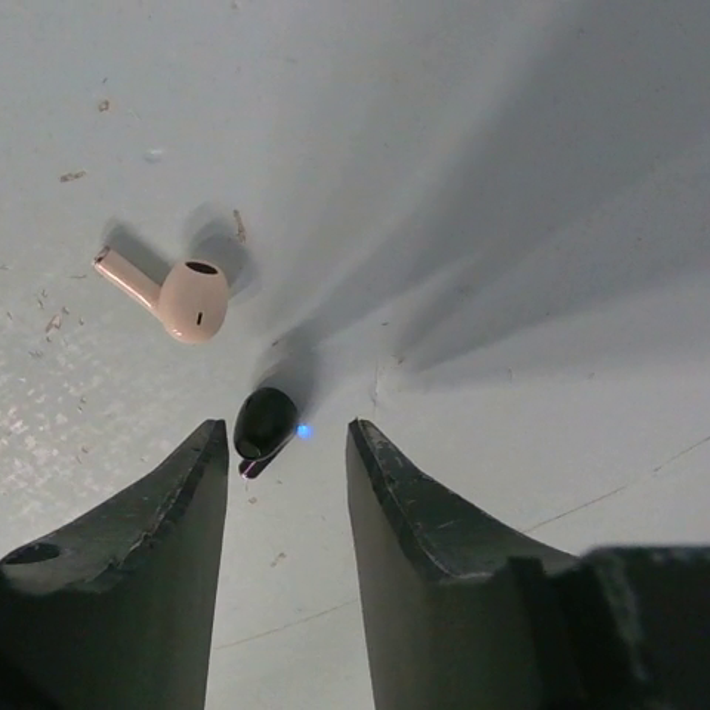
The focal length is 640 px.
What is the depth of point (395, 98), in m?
0.12
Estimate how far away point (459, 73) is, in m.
0.12
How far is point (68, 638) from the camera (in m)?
0.05
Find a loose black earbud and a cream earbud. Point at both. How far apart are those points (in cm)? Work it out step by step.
Loose black earbud: at (265, 422), depth ≈ 15.6 cm
Cream earbud: at (175, 293), depth ≈ 13.8 cm
Gap across the image ≈ 3.5 cm
Depth gap = 15.6 − 13.8 = 1.8 cm
Total distance = √(gap across the image² + depth gap²) = √(3.5² + 1.8²) = 3.9 cm
